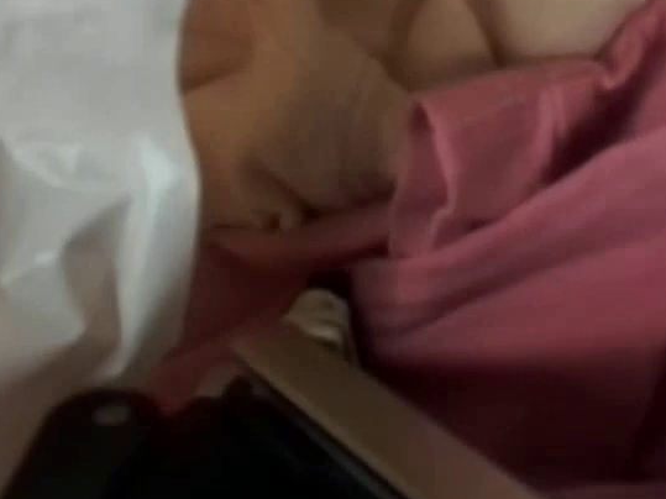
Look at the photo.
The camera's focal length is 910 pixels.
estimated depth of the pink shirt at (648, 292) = 11.9 cm
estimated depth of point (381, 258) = 12.8 cm
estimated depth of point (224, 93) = 13.2 cm
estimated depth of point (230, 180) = 13.6 cm
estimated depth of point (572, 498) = 11.6 cm
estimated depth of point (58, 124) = 11.6 cm
